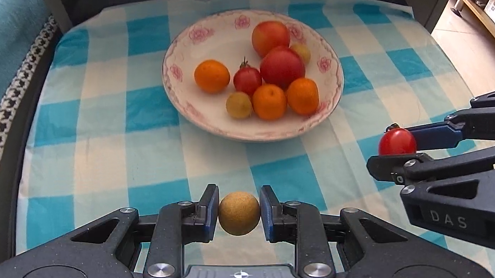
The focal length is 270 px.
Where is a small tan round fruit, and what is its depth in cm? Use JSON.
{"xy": [239, 213], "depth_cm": 13.8}
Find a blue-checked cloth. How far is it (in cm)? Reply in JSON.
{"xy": [99, 111], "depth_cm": 26.0}
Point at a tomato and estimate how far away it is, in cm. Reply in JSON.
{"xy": [397, 141], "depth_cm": 16.5}
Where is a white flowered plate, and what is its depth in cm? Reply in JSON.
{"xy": [185, 43], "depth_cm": 28.2}
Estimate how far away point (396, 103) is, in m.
0.275
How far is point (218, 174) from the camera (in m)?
0.234
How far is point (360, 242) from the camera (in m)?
0.072
